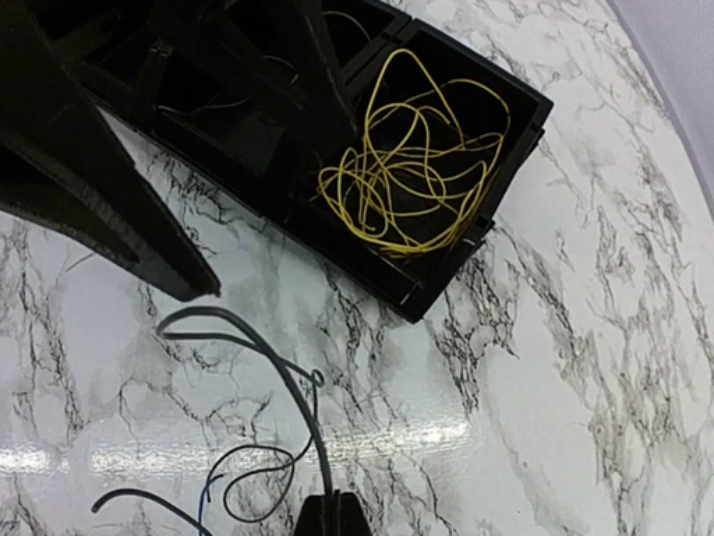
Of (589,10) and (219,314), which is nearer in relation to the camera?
(219,314)

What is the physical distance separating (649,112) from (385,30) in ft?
1.07

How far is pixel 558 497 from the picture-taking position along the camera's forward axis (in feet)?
0.98

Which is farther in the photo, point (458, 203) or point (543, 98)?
point (458, 203)

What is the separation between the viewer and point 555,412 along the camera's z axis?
1.046ft

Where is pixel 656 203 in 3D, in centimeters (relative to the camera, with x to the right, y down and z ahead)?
(28.7, -6.2, 39.9)

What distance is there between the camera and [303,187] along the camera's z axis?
0.31 meters

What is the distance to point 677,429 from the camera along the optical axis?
327mm

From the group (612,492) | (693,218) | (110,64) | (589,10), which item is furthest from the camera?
(589,10)

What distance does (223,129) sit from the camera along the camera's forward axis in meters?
0.35

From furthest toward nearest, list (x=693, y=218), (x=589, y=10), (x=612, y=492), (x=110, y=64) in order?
(x=589, y=10), (x=693, y=218), (x=110, y=64), (x=612, y=492)

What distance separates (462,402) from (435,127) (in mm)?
216

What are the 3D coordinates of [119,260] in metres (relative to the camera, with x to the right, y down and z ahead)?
(-0.053, -0.002, 0.098)

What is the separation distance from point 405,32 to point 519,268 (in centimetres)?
19.3

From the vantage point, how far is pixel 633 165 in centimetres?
41.0

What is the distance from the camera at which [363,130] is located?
1.117ft

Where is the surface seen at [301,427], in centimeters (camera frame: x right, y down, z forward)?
(-3.4, 10.1, 29.3)

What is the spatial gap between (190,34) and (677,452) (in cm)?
43.3

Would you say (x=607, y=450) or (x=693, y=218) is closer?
(x=607, y=450)

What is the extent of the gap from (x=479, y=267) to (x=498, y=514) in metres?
0.18

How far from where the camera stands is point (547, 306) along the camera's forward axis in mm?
345

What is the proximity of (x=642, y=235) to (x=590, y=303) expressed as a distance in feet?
0.32

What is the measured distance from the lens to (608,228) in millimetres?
379
